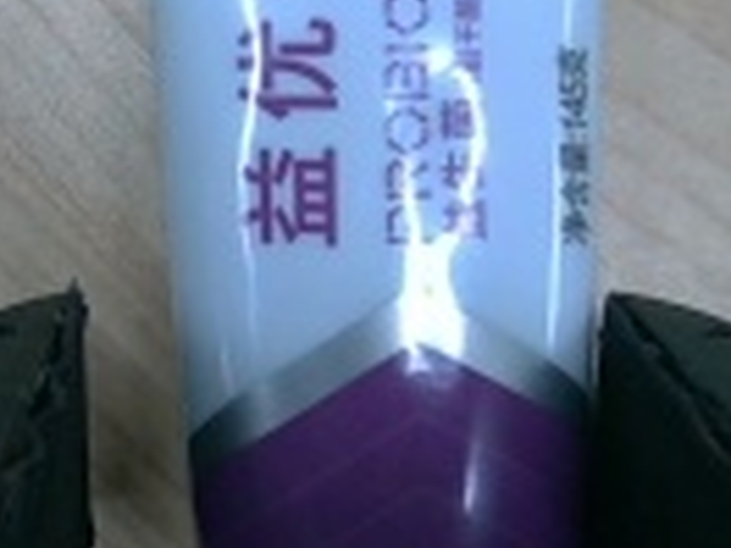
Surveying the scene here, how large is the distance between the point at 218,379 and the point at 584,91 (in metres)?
0.039

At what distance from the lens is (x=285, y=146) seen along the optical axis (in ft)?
0.321

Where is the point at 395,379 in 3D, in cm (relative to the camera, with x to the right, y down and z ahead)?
(0.2, 0.8, 9.6)

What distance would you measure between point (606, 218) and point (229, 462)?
4.4 cm

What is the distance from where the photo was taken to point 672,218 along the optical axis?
0.385 feet

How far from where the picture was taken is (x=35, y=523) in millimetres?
77

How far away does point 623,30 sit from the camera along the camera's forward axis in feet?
0.384

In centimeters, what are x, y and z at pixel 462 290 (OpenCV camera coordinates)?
(0.8, 0.1, 9.8)

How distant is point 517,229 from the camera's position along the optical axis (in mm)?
100

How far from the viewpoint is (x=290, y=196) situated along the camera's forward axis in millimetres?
98

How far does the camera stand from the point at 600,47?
0.107 metres

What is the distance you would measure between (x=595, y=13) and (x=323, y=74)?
2.4 cm

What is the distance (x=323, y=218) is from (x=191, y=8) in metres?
0.021

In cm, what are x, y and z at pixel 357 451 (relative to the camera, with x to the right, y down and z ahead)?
(-0.1, 1.4, 9.5)

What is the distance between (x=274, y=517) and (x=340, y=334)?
0.051 ft

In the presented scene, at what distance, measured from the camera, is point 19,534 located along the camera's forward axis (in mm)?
72

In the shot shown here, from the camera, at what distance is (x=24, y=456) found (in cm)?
7.4

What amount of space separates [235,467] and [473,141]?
3.3cm
